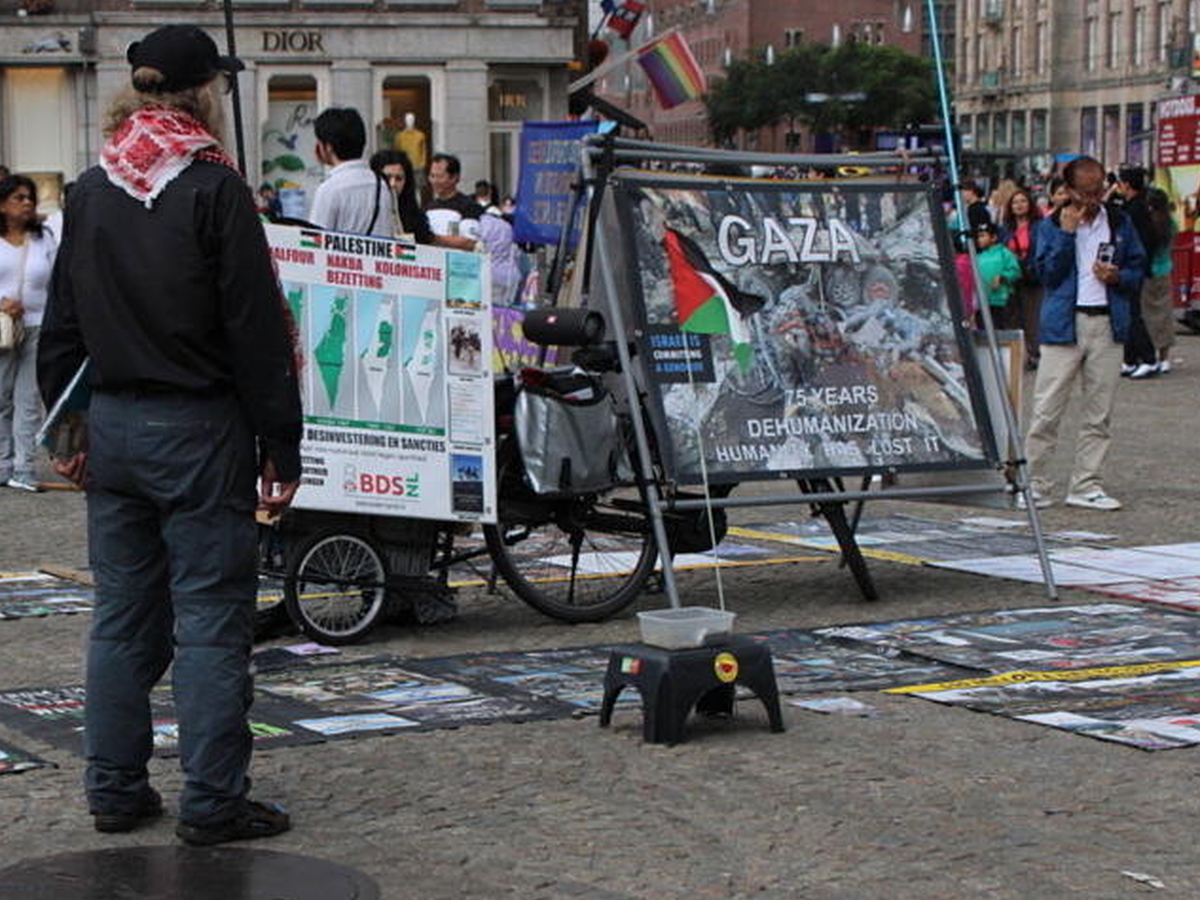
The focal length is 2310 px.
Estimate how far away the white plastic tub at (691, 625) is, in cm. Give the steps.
Edge pixels: (640, 631), (733, 624)
Physical size ≈ 27.9 cm
Apparent size = sqrt((733 - 640)^2 + (631 - 624)^2) = 93 px
Distance from the camera = focal length * physical size / apparent size = 2310 * 27.9 / 93 = 693.0 cm
